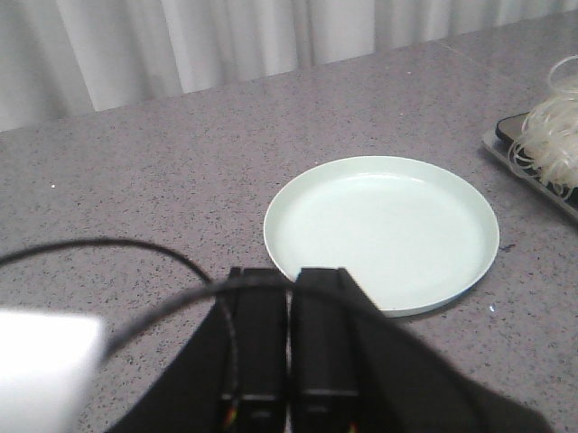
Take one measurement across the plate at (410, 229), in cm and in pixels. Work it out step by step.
Physical span ≈ 18.0 cm
Edge pixels: (279, 191), (488, 268)
Apparent span = √((488 − 279)² + (268 − 191)²) = 223 px
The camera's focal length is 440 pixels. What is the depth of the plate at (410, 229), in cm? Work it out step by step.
Depth = focal length × physical span / apparent span = 440 × 18.0 / 223 = 35.5 cm
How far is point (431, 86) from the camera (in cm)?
57.9
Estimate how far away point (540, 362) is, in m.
0.269
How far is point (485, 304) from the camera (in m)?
0.305
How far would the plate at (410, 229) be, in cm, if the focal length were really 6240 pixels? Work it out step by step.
Depth = focal length × physical span / apparent span = 6240 × 18.0 / 223 = 503.7 cm
